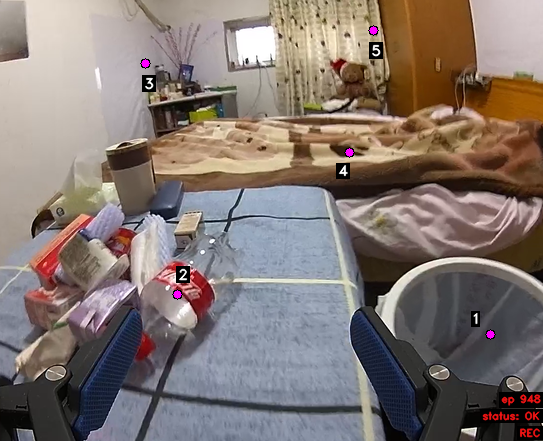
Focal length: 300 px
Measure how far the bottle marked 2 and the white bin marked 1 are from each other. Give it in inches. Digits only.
15.2
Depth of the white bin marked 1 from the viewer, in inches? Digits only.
11.7
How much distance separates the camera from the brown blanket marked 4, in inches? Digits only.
38.6
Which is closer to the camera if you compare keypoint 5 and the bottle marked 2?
bottle marked 2
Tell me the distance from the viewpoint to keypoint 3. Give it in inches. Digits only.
90.0
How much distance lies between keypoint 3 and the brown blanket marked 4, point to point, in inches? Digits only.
88.6
